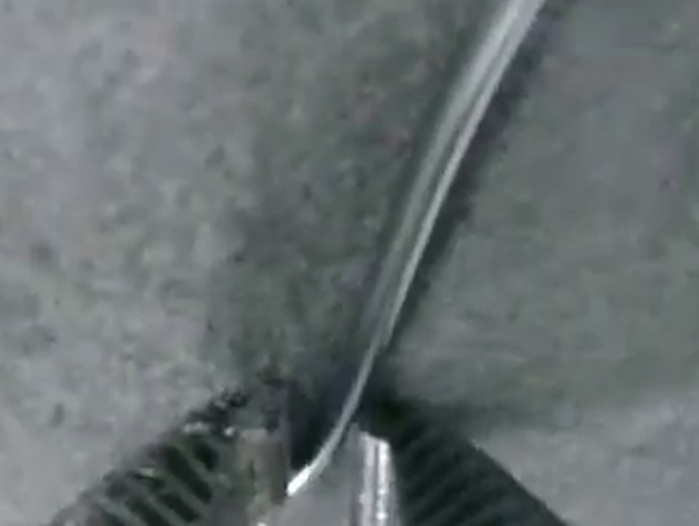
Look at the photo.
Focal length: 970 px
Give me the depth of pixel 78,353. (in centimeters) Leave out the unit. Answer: 11.2
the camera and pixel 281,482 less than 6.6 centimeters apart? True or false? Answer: False.
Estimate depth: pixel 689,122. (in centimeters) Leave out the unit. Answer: 8.6
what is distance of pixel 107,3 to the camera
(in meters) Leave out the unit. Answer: 0.084
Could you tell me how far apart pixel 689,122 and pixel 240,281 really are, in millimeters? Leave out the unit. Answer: 47
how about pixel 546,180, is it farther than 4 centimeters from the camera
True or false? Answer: True.
